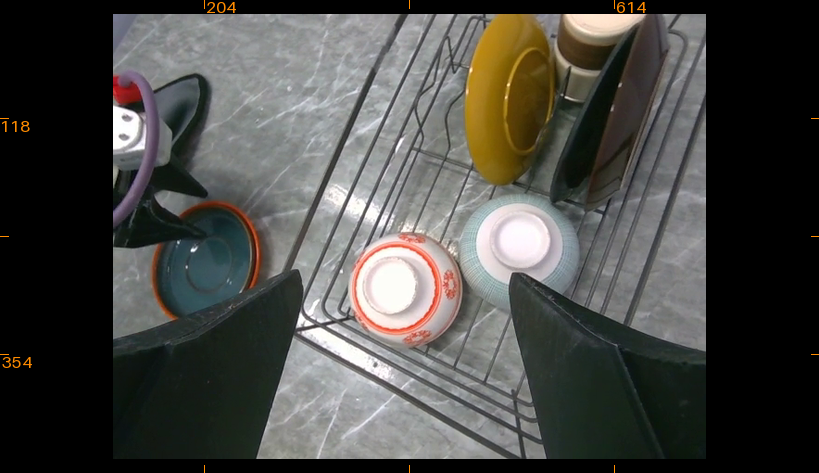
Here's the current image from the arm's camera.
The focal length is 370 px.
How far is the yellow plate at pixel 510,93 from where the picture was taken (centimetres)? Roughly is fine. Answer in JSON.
{"answer_cm": 29}
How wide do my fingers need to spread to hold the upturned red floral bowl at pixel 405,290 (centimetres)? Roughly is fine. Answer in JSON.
{"answer_cm": 10}
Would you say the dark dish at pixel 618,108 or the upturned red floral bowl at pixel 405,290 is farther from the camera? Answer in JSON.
{"answer": "upturned red floral bowl"}
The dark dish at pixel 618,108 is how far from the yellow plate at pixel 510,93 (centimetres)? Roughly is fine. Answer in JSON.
{"answer_cm": 9}
